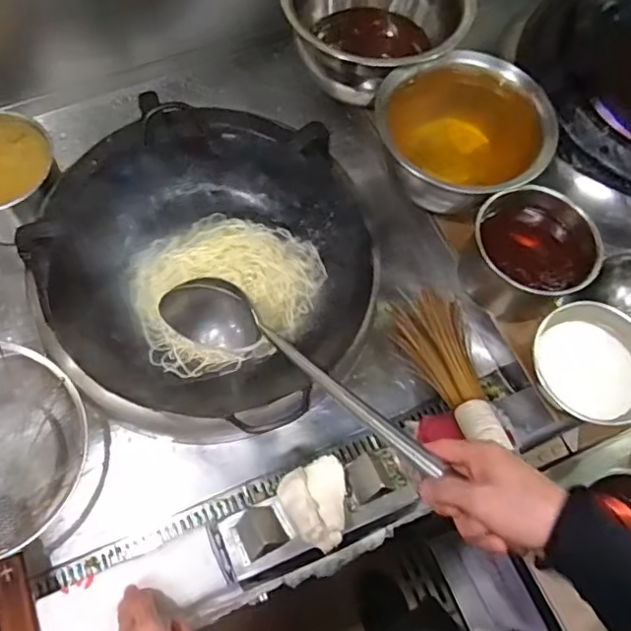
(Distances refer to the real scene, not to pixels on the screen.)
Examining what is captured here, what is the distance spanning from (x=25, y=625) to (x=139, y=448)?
0.300m

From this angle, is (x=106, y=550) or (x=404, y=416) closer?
(x=106, y=550)

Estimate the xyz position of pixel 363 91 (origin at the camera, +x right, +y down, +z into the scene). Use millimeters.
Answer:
(82, -395, 1006)

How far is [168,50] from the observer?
1.228 m

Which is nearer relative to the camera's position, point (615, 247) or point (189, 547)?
point (189, 547)

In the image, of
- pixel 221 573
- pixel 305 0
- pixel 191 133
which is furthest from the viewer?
pixel 305 0

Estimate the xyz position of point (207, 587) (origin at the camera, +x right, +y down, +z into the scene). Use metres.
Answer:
(-0.132, 0.328, 0.682)

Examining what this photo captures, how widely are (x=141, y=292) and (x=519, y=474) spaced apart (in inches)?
22.53

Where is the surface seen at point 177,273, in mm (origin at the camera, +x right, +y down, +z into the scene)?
(-206, -63, 834)

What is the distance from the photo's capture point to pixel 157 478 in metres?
0.889

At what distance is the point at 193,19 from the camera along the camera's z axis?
1185 millimetres

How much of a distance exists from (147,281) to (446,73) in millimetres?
543

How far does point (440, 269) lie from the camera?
0.968 meters

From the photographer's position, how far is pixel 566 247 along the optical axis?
0.848 metres

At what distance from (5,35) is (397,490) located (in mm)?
1169

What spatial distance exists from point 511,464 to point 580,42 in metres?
0.782

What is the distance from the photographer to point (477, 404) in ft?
2.500

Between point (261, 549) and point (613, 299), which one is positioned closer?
point (261, 549)

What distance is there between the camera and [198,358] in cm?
77.9

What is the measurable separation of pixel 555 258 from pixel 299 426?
1.494 ft

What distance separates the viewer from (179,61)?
4.078 ft

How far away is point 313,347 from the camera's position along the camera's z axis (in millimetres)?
719

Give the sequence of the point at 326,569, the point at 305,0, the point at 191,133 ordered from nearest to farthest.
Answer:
the point at 326,569
the point at 191,133
the point at 305,0
